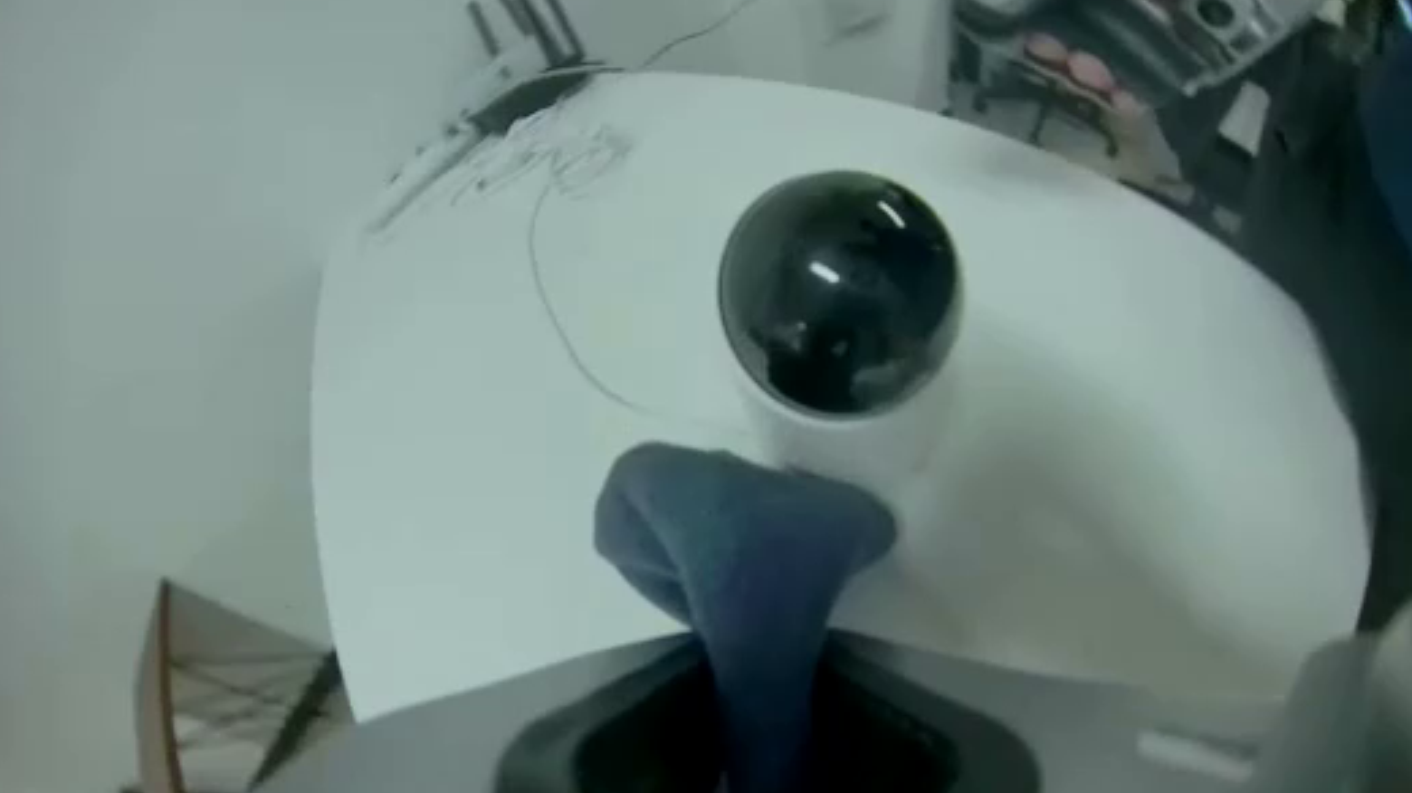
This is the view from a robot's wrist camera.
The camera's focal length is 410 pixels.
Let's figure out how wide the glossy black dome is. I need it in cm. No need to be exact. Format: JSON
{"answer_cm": 5}

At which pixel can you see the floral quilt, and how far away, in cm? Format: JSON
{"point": null, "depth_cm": null}

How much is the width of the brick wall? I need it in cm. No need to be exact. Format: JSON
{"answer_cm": null}

